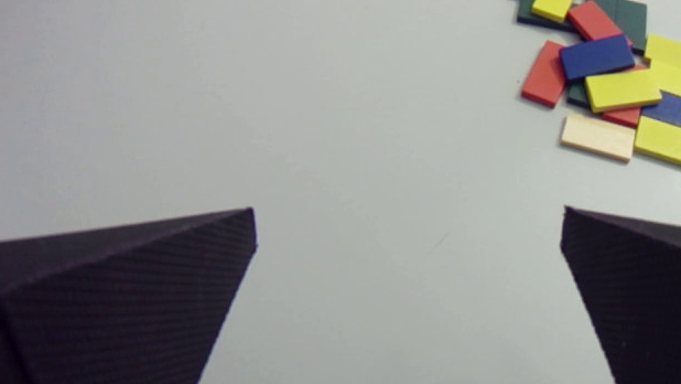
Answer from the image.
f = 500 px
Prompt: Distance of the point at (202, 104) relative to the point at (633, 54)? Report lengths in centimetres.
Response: About 27.3 centimetres

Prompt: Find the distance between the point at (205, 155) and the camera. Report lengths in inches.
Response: About 11.7 inches

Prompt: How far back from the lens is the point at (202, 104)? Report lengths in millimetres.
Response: About 314 millimetres

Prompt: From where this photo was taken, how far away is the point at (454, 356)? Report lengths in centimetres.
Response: About 21.9 centimetres

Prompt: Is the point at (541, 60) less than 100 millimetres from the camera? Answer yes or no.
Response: No

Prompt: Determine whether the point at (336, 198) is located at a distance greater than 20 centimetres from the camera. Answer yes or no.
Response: Yes

